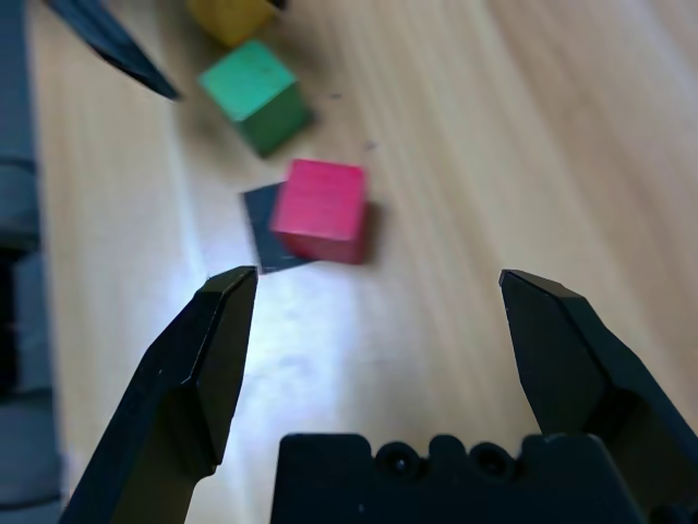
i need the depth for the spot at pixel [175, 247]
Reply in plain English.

The depth is 25.1 cm.

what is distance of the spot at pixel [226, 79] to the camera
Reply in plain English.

24.2 cm.

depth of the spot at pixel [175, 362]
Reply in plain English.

Depth: 8.2 cm.

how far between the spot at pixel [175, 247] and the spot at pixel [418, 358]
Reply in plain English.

I get 15.2 cm.

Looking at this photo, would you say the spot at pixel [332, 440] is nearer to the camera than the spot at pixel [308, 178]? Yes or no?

Yes

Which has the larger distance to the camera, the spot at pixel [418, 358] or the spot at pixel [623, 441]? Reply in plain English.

The spot at pixel [418, 358] is the farther one.

